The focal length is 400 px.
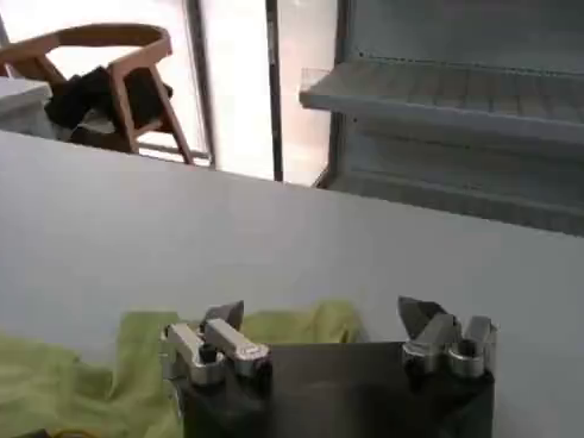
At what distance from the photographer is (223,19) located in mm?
1548

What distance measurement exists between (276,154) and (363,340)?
709 mm

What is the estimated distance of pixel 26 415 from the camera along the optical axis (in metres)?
0.207

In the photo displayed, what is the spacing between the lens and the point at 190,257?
0.314 metres

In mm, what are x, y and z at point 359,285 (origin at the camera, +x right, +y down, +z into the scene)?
(49, 48, 282)

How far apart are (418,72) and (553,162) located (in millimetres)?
468

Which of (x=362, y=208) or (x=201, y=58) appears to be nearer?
(x=362, y=208)

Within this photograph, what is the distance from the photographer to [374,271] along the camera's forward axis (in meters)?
0.293

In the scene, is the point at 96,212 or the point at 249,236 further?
the point at 96,212

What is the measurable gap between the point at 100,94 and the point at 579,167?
1545 millimetres

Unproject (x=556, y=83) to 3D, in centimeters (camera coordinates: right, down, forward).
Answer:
(64.9, -33.1, 92.9)

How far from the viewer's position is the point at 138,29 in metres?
1.635

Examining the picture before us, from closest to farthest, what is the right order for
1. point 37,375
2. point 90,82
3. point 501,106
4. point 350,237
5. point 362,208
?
point 37,375 < point 350,237 < point 362,208 < point 501,106 < point 90,82

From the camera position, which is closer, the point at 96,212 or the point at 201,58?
the point at 96,212

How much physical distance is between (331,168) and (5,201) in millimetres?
1061

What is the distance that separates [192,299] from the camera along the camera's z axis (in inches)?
10.82

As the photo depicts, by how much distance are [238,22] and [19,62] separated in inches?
32.71

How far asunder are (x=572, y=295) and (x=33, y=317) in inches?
14.49

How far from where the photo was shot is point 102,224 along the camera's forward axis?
1.173 feet

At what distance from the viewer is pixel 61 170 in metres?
0.451

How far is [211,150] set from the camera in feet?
6.171

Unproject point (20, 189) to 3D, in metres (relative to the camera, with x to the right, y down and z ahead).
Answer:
(-0.275, -0.029, 0.415)

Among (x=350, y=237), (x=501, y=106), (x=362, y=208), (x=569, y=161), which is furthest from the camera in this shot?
(x=569, y=161)
